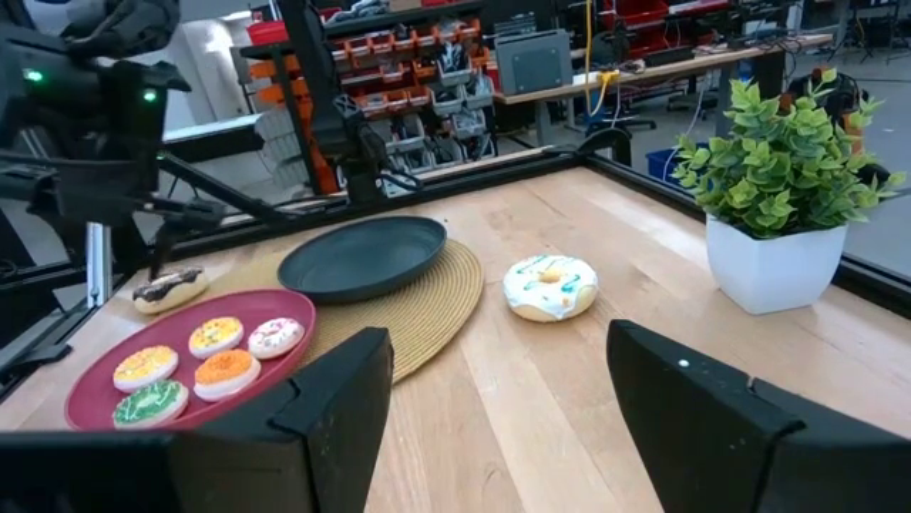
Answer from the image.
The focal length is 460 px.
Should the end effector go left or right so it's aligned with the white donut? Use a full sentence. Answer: To grasp the white donut, the jaws have to slide right.
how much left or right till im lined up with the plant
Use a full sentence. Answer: Seen from the wrist camera, the plant is offset from the fingertips by 20.2 centimeters to the right.
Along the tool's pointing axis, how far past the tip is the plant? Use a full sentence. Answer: Measured along the approach axis, the fingertips are short of the plant by 20.4 centimeters.
